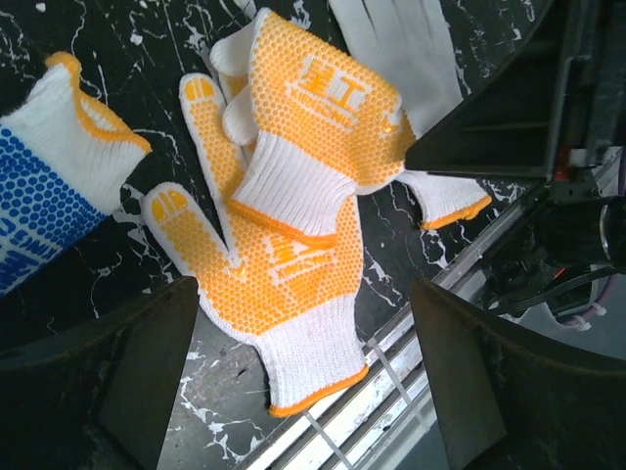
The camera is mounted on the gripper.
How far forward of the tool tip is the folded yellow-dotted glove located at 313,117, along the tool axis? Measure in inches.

5.4

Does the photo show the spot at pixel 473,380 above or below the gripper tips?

below

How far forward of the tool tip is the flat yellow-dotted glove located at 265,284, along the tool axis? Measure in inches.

2.2

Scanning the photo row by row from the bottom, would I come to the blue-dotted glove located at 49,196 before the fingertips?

no

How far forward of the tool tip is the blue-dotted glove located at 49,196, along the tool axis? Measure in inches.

1.6

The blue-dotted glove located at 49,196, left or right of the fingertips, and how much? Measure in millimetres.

left 114

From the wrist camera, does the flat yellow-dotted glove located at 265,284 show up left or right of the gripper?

left

